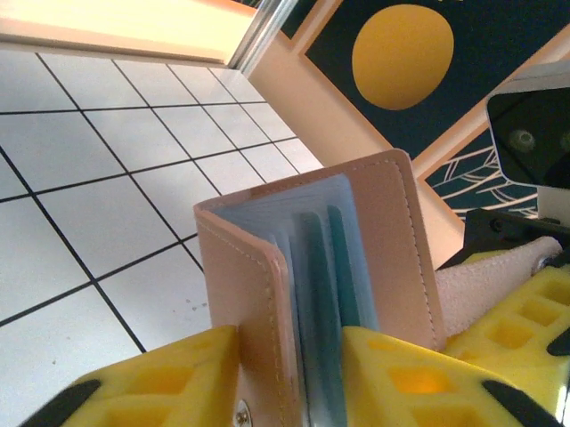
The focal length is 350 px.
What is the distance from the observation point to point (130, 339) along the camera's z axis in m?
0.290

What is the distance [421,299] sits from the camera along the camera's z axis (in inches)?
4.51

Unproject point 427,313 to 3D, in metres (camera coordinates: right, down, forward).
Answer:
(0.047, 0.032, 0.114)

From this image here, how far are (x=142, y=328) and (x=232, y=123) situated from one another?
39.1 cm

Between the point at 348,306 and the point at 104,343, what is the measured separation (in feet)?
0.812

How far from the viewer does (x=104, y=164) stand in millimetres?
383

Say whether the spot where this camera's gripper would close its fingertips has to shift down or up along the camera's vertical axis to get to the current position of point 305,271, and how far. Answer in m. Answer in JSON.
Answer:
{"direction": "up", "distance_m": 0.018}

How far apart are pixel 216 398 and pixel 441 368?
4.3 cm

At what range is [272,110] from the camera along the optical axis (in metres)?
0.720

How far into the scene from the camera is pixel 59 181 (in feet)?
1.110

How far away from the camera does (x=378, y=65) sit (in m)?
0.655

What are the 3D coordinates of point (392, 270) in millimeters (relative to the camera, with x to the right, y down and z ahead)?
(35, 18, 114)

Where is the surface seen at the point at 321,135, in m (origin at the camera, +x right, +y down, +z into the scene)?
(0.081, -0.168, 0.743)

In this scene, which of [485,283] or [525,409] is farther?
[485,283]

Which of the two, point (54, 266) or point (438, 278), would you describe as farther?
point (54, 266)

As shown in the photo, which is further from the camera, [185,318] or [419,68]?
[419,68]

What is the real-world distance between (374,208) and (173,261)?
0.284 m

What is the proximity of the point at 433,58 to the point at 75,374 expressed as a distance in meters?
0.668

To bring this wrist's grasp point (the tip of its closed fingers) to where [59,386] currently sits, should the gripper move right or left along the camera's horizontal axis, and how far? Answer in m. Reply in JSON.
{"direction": "left", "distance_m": 0.157}

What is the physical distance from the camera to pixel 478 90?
58.6 cm

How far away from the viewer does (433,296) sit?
0.115 meters

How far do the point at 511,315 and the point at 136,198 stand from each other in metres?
0.359

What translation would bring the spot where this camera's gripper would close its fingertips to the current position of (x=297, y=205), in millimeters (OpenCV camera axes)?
(3, -37, 16)

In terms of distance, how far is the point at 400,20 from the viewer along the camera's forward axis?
2.024ft

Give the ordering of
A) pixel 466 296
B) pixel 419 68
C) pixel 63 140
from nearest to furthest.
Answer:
1. pixel 466 296
2. pixel 63 140
3. pixel 419 68

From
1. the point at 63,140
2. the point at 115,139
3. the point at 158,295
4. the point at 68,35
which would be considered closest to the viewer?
the point at 158,295

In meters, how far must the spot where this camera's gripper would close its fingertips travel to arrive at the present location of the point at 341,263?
0.028
